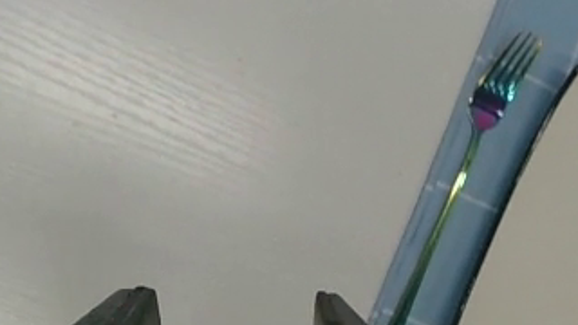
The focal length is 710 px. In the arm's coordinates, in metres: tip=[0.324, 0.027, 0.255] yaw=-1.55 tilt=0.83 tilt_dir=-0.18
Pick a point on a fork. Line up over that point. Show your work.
Fork: pixel (497, 85)
Going straight down, the gripper lands at: (157, 215)
Gap right in the image ≈ 0.201 m
Gap up in the image ≈ 0.076 m
Image right, in the arm's axes = (cos(yaw), sin(yaw)) = (cos(-1.55), sin(-1.55)) = (0.021, -1.000)
Image up, in the arm's axes = (-sin(yaw), cos(yaw)) = (1.000, 0.021)
Move = gap right · image right + gap up · image up = 0.201 · (0.021, -1.000) + 0.076 · (1.000, 0.021) = (0.080, -0.199) m
New position = tip + move = (0.324, 0.027) + (0.080, -0.199) = (0.404, -0.172) m
Length of the move = √(0.080² + (-0.199)²) = 0.214 m
Already lined up (within 0.02 m)? 0.214 ≥ 0.02, so no
